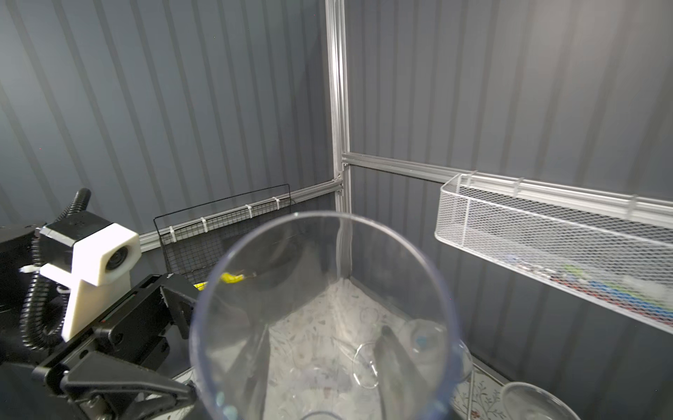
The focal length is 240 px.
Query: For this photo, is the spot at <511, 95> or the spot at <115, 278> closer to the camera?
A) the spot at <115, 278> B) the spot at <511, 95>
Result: A)
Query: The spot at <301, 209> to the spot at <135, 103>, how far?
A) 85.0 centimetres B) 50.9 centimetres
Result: B)
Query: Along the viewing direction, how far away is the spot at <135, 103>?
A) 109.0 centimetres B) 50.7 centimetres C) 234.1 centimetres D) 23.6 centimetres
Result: B)
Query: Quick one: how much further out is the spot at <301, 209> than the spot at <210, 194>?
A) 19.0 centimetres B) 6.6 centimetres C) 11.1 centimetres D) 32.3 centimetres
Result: A)
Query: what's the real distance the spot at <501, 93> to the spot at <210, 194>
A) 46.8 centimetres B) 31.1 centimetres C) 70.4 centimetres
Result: C)
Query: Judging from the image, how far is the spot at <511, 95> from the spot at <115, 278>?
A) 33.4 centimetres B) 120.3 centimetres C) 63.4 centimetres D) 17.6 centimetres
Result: C)
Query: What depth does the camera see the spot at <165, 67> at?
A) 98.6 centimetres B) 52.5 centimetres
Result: B)
